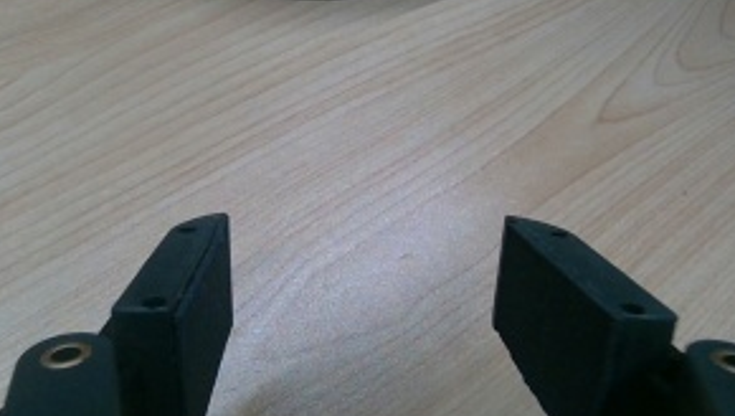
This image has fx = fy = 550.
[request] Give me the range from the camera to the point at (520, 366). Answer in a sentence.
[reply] It's roughly 0.094 meters from the lens.
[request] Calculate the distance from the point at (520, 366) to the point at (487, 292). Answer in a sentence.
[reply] They're about 0.044 meters apart.
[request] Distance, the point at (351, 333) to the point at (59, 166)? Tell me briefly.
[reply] Around 0.097 meters.
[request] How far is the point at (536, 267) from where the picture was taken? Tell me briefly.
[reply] Maybe 0.088 meters.
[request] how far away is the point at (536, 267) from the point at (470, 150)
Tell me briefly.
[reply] Around 0.084 meters, point to point.
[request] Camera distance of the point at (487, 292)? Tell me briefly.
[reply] About 0.138 meters.
